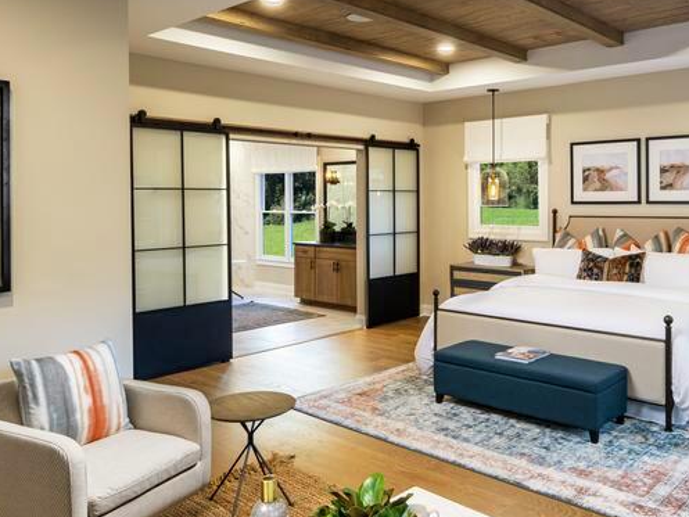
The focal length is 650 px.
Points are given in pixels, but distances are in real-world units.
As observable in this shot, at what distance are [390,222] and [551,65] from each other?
2.64 meters

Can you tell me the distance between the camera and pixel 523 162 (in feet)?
22.8

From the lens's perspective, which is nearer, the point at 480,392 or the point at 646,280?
the point at 480,392

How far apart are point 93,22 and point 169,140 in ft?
7.47

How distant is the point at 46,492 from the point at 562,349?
316cm

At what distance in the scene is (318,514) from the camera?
1737mm

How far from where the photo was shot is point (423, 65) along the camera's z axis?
21.8ft

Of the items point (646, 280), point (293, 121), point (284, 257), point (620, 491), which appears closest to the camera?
point (620, 491)

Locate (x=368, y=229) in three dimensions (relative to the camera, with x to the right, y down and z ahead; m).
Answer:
(0.31, -0.35, 7.34)

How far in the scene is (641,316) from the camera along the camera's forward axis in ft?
13.7

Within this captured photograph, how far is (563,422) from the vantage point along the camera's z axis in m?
3.91

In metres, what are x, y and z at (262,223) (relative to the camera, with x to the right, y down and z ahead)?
(-1.22, -0.59, 10.35)

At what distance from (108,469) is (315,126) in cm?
460

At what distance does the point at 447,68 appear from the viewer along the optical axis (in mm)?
6871

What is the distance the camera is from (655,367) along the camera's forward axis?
3896mm

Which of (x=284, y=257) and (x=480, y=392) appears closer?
(x=480, y=392)

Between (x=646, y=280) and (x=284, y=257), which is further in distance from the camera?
(x=284, y=257)

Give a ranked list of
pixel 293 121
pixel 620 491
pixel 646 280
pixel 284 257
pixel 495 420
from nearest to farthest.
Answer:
pixel 620 491, pixel 495 420, pixel 646 280, pixel 293 121, pixel 284 257

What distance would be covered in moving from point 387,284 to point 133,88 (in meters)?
3.60

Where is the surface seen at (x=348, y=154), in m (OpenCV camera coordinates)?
(0.10, -1.44, 8.78)

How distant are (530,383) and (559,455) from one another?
496 millimetres

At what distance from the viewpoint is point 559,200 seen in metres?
6.63

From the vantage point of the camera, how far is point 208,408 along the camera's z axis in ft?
10.1
